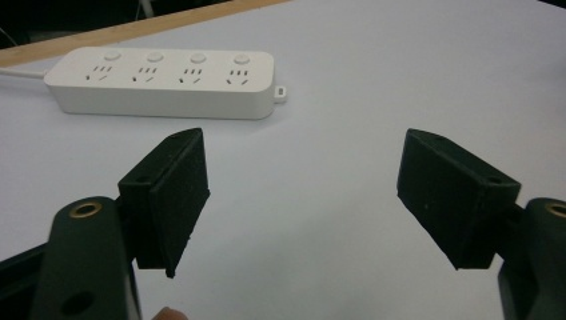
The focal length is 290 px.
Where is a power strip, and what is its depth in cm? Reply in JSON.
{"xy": [158, 83], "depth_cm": 25.0}
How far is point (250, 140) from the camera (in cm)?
25.3
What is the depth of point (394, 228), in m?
0.197
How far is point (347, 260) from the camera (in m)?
0.182
